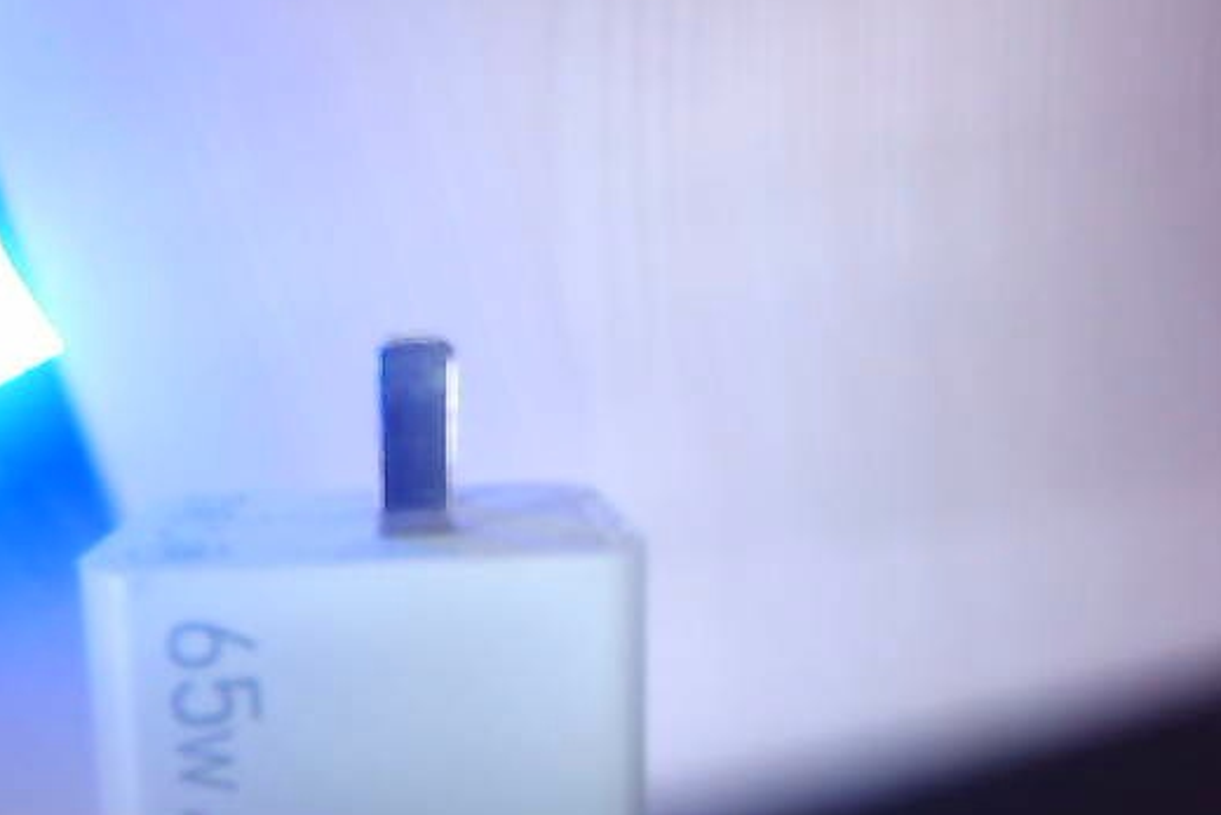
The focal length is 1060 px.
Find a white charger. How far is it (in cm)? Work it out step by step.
Location: (372, 773)
Edges: (95, 695), (642, 695)
Size in the image = 642 − 95 = 547 px
True size ≈ 3.9 cm
Distance = focal length × true size ÷ size in the image = 1060 × 3.9 ÷ 547 = 7.6 cm
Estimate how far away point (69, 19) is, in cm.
19.1
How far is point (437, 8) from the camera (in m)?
0.188
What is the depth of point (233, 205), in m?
0.201
